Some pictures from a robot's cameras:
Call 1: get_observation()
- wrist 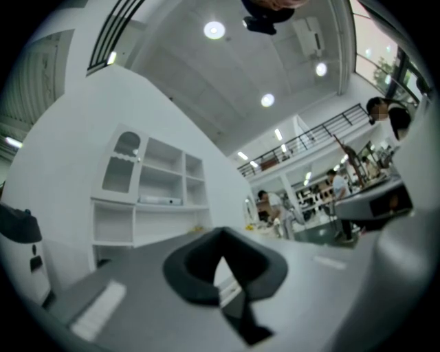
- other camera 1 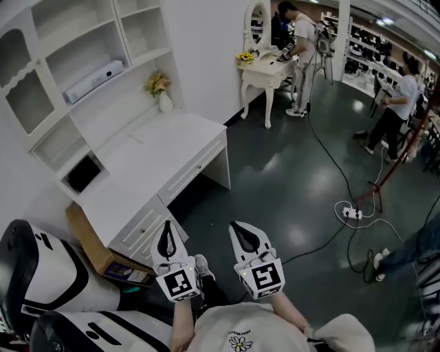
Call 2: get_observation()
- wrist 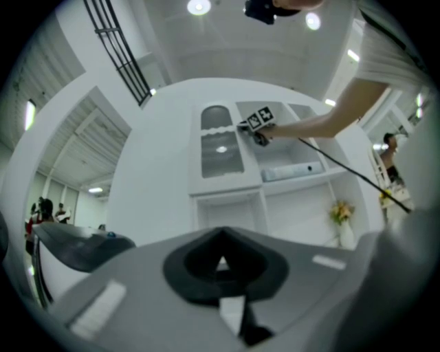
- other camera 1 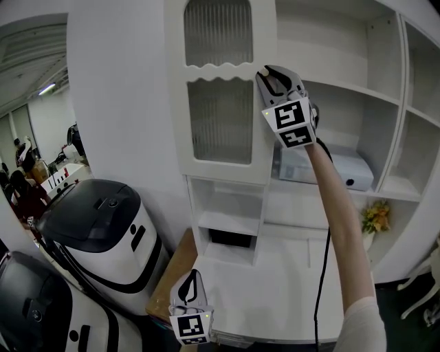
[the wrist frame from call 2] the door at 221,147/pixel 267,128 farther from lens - the door at 221,147
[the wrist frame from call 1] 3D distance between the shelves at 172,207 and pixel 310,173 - 5.55 meters
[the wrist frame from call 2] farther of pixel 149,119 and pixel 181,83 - pixel 181,83
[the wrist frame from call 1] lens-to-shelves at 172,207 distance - 0.75 meters
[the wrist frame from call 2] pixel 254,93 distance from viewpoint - 1.13 meters
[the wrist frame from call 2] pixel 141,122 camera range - 1.11 meters
